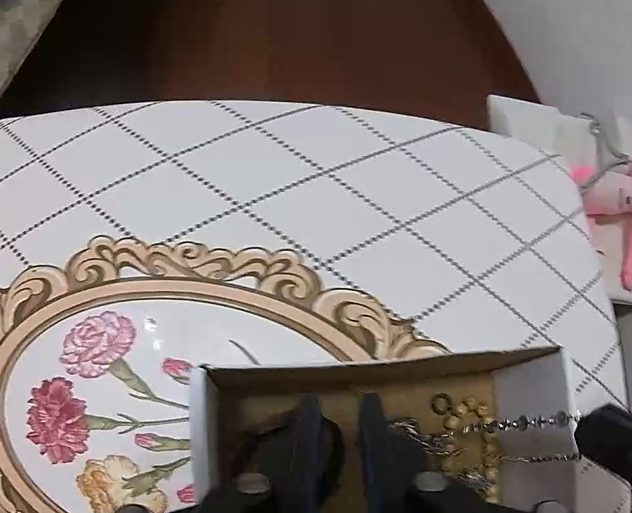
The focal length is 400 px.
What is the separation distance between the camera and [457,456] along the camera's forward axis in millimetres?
210

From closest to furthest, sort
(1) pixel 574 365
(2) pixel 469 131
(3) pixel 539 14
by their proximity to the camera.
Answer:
(1) pixel 574 365, (2) pixel 469 131, (3) pixel 539 14

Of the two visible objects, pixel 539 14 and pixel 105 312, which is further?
pixel 539 14

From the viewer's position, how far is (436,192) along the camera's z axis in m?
0.286

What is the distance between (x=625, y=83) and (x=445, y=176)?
77.3cm

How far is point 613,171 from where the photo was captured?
61.7 cm

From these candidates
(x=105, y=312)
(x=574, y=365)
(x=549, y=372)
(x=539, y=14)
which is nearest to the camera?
(x=549, y=372)

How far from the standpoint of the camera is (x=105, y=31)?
2.950 ft

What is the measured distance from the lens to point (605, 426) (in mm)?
108

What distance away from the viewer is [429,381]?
22.8 cm

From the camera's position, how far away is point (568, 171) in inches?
13.12

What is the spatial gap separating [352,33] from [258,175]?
0.990 meters

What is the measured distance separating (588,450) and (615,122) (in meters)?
0.873

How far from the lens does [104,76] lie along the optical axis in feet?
2.747

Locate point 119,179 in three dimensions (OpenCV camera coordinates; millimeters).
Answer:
(-132, -55, 246)

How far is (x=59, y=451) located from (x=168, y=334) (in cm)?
9.8

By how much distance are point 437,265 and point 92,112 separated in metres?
0.281

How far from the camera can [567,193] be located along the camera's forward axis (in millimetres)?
320

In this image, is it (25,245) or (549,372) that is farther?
(25,245)

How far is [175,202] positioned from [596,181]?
73.5 centimetres

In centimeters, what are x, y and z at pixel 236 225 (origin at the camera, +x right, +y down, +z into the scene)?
(-4.9, -2.0, 24.8)

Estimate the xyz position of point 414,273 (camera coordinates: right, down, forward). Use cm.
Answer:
(6.4, 1.1, 25.7)

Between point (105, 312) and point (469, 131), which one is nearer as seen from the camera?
point (105, 312)
